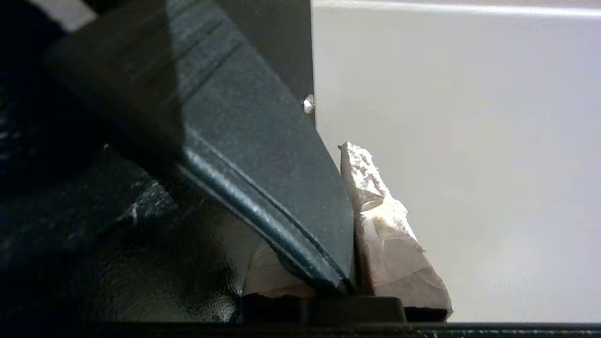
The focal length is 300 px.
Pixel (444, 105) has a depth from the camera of 12.4 inches.
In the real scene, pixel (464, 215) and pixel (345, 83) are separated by 7.5 inches, point to point.
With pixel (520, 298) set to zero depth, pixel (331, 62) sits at 3.1 inches.
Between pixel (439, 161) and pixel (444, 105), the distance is 2.3 inches.
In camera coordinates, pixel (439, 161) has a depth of 12.4 inches.
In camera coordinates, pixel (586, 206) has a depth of 10.6 inches.
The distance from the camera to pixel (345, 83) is 13.9 inches.
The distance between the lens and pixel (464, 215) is 12.0 inches.
